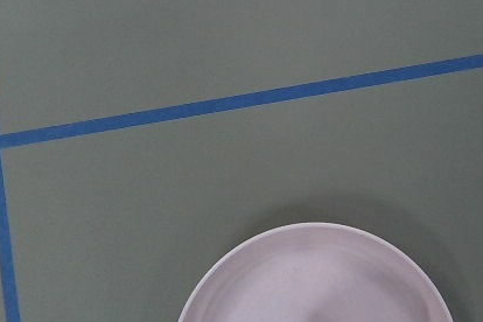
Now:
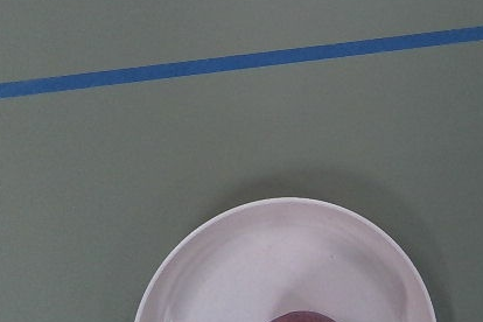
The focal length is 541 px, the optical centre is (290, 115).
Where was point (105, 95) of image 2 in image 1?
[140, 133]
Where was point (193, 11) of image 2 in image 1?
[217, 53]
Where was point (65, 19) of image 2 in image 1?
[103, 66]
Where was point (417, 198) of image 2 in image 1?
[435, 220]
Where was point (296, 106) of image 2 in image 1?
[316, 136]
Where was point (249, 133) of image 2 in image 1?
[272, 163]
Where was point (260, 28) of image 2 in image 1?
[279, 65]
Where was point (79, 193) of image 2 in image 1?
[119, 224]
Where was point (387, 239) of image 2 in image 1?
[407, 260]
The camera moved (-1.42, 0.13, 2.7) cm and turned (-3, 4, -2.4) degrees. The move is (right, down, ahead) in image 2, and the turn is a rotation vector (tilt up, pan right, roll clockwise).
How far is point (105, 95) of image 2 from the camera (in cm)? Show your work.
Same point in image 1: (140, 133)
Lens distortion: small
Without the rotation = (140, 133) rotated by (3, -4, 2.4) degrees = (98, 98)
Disparity in x = 98 - 105 = -7 px, too small to triangulate
Estimated depth ~ 37.5 cm
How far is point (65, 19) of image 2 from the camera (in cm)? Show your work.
Same point in image 1: (103, 66)
Lens distortion: small
Without the rotation = (103, 66) rotated by (3, -4, 2.4) degrees = (61, 27)
Disparity in y = 27 - 19 = 8 px, too small to triangulate
Estimated depth ~ 37.5 cm
